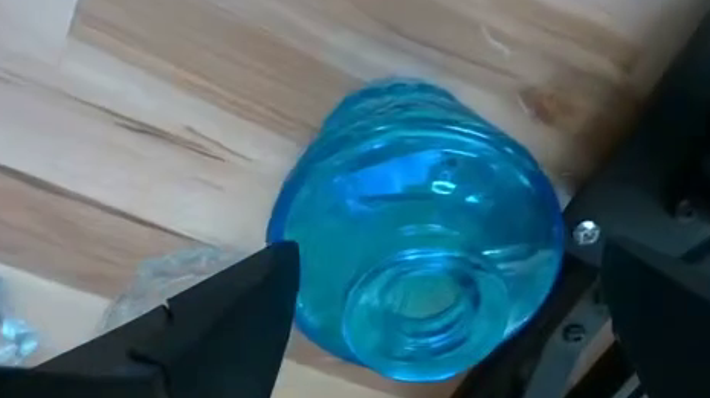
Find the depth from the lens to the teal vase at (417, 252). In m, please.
0.112 m

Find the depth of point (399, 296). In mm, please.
116 mm

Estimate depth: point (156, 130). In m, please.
0.186 m

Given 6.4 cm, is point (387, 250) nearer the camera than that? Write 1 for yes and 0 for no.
0

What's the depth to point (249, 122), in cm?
18.4 cm

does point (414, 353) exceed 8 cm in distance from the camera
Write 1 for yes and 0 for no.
1

